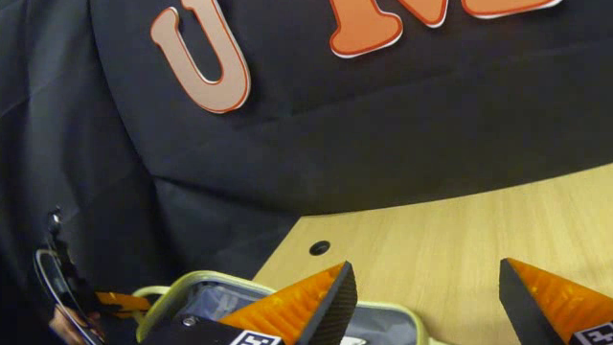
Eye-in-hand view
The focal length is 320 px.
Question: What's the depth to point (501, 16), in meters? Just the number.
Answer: 0.291

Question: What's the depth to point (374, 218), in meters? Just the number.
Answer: 0.656

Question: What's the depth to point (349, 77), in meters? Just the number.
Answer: 0.457

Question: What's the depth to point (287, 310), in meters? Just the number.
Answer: 0.116

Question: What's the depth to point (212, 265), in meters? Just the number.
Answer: 0.872

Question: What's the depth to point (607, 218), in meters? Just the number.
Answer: 0.313

